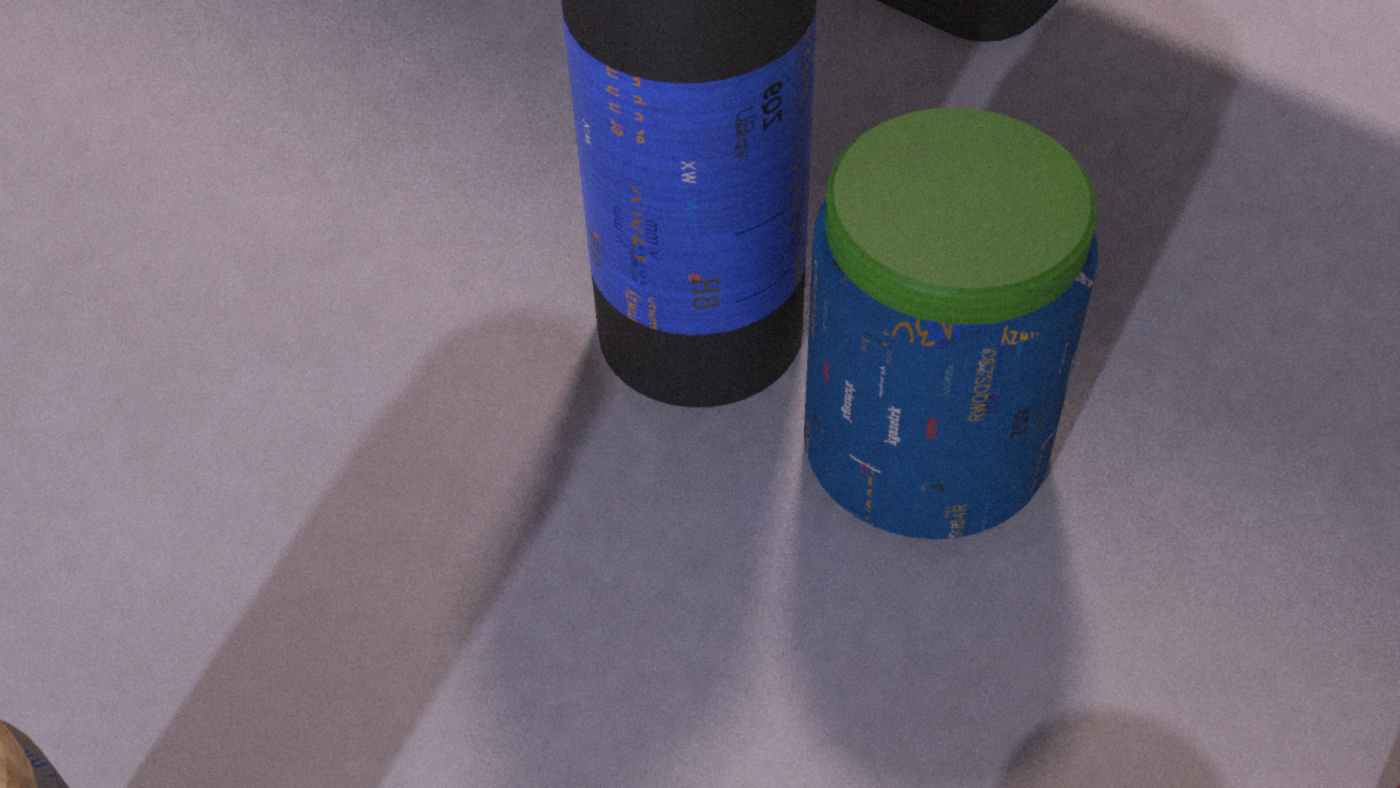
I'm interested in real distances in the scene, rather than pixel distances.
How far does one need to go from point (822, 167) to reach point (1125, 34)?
156 mm

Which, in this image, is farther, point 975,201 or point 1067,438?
point 1067,438

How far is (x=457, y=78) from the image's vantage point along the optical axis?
69.5 cm

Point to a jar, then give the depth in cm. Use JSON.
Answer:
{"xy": [945, 319], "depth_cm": 45.7}

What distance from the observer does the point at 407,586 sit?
0.538m

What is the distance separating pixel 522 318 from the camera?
2.000 ft

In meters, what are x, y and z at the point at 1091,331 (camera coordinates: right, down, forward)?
(0.144, -0.023, 0.599)

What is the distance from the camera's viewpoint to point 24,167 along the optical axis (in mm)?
667

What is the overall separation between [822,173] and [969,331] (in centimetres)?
20.8

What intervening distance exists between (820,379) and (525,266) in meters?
0.160

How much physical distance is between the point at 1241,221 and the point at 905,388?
0.223 meters

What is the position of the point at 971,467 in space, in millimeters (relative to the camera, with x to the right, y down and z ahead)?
(84, 23, 507)

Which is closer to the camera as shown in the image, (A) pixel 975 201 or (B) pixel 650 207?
(A) pixel 975 201

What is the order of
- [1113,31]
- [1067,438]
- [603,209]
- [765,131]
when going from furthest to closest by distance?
[1113,31]
[1067,438]
[603,209]
[765,131]

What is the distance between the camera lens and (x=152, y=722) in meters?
0.509

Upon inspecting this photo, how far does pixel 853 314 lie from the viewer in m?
0.471

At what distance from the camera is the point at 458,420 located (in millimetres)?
580

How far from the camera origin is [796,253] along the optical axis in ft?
1.799
